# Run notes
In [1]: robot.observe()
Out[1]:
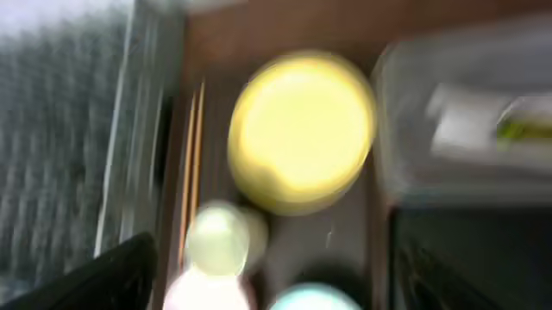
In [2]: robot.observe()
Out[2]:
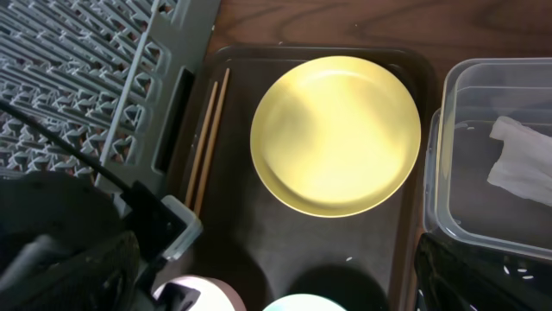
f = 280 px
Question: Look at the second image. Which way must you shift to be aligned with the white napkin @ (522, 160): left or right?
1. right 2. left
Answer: 1.

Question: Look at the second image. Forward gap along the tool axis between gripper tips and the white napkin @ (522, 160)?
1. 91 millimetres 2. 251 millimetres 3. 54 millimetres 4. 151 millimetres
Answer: 4.

